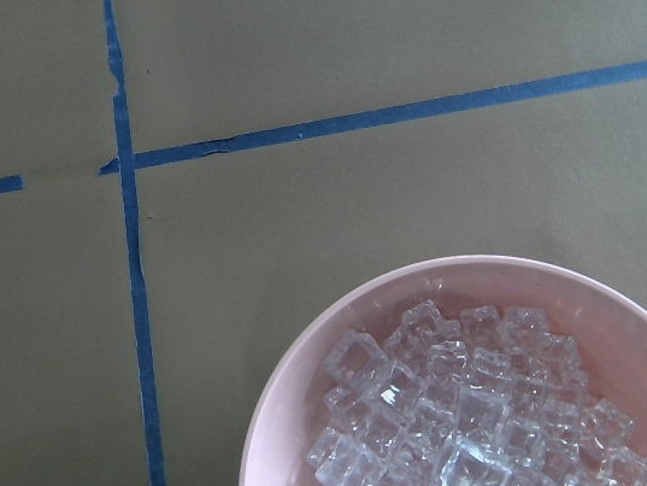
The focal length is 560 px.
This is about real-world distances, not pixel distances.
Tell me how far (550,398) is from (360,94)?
202 millimetres

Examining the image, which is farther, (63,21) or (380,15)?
(63,21)

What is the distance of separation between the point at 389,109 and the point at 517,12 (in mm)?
97

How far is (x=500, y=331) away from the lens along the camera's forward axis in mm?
290

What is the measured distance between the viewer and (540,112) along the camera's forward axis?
333mm

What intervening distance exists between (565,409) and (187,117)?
0.902 ft

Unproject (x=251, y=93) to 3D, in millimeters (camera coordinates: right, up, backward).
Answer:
(-46, 96, -352)

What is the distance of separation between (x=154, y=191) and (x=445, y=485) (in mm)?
239

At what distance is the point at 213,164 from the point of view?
0.35 m

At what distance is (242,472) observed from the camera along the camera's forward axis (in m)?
0.24

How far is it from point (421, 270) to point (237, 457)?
7.09 inches

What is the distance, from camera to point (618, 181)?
0.33 m

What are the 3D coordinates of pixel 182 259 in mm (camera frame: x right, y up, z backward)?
(-89, -11, -350)

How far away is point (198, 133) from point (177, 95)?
0.03 meters

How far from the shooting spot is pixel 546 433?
0.918ft

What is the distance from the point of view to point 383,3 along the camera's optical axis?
1.140 feet

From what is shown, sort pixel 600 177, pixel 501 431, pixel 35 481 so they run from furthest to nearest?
pixel 35 481 → pixel 600 177 → pixel 501 431

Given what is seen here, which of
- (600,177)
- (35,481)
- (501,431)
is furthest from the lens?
(35,481)

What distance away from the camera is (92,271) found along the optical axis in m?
0.35

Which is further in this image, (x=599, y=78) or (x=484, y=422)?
(x=599, y=78)

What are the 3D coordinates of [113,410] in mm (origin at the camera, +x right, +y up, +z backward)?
(-130, -104, -348)

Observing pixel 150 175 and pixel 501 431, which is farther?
pixel 150 175

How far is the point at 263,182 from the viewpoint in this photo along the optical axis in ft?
1.14
